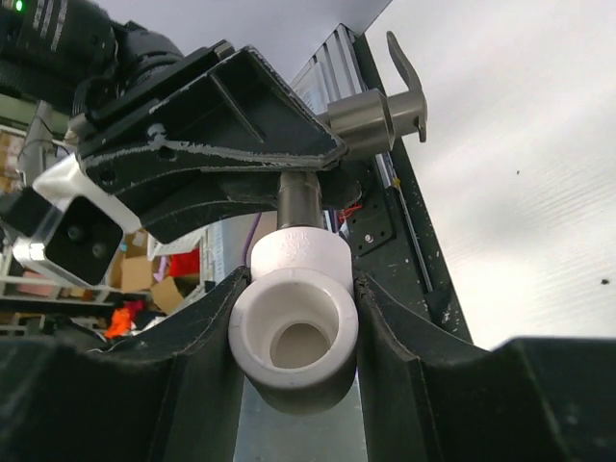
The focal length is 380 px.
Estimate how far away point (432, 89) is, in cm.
46.1
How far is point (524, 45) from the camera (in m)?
0.375
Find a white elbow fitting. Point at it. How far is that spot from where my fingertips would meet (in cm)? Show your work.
Where the fingertips would meet: at (302, 276), depth ≈ 14.9 cm
White elbow fitting: at (294, 322), depth ≈ 12.6 cm
Forward = object depth - fingertip depth = 12.6 - 14.9 = -2.3 cm
Right of the fingertips ≈ -0.2 cm
Down from the fingertips ≈ 1.3 cm
Straight-line distance = √(forward² + right² + down²) = √((-2.3)² + (-0.2)² + 1.3²) = 2.6 cm
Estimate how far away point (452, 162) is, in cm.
41.8
